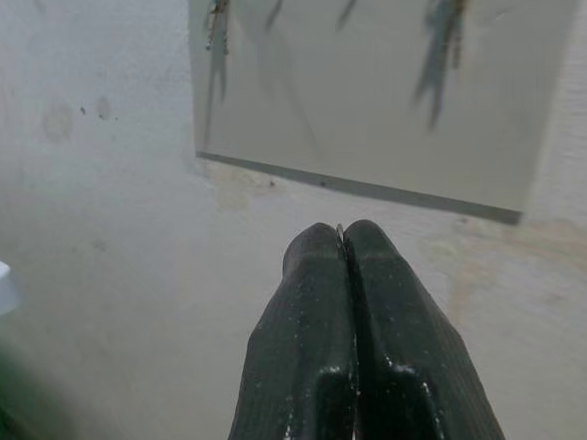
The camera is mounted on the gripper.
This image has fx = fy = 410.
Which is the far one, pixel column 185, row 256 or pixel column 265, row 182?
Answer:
Pixel column 185, row 256.
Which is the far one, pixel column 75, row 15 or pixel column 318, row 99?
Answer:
Pixel column 75, row 15.
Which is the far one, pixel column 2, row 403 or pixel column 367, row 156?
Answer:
Pixel column 2, row 403.
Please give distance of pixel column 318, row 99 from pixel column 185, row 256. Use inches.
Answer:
Roughly 9.7 inches.
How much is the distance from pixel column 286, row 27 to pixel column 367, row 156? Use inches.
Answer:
Roughly 4.5 inches.
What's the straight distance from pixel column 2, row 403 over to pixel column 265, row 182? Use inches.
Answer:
Roughly 38.7 inches.
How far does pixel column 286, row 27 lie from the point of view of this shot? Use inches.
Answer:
Roughly 12.0 inches.
